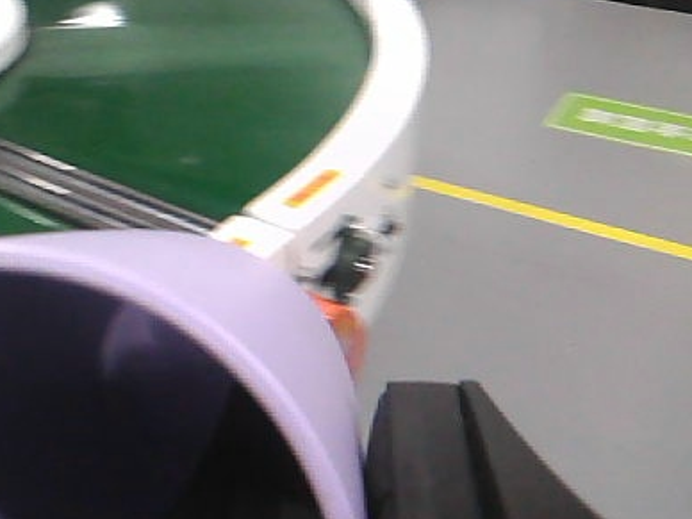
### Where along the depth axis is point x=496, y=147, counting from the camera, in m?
2.55m

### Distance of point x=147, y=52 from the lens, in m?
1.20m

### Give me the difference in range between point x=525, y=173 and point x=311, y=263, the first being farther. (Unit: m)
1.61m

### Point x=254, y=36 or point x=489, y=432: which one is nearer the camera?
Point x=489, y=432

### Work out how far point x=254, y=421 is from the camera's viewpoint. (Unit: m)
0.11m

